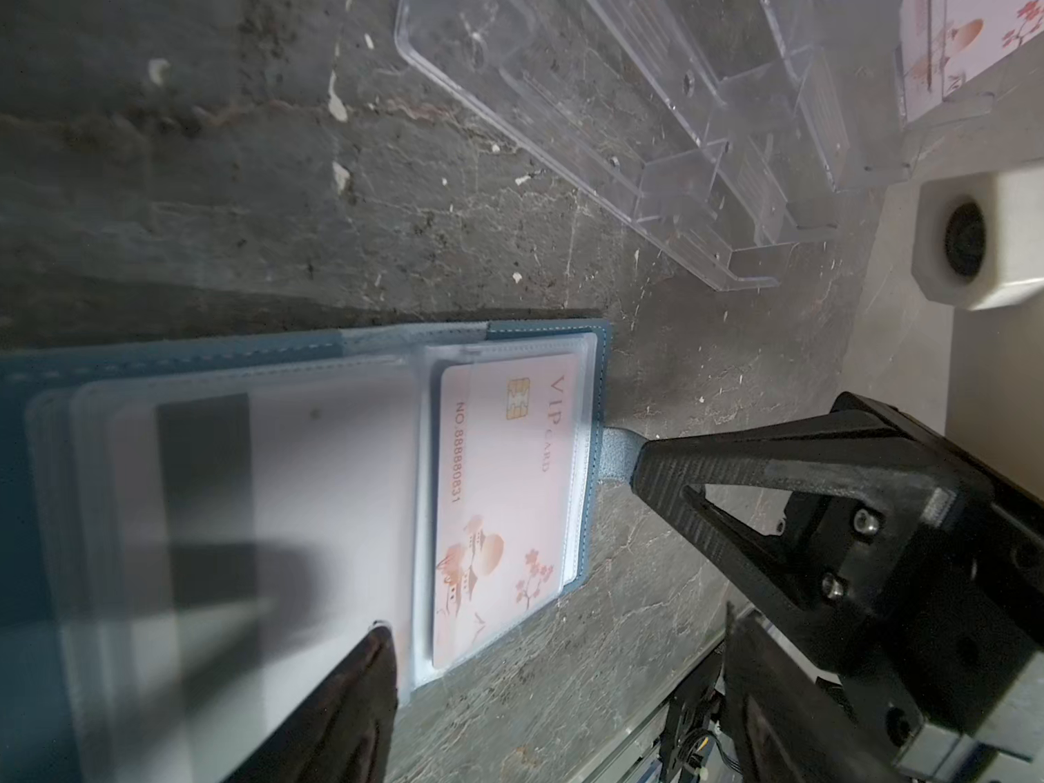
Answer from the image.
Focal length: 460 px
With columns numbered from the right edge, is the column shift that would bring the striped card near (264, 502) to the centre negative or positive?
negative
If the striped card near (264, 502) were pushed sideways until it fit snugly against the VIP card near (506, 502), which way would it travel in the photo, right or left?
right
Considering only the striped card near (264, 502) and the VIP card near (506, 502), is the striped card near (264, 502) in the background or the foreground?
the foreground
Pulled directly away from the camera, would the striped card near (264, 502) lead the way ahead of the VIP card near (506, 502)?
no
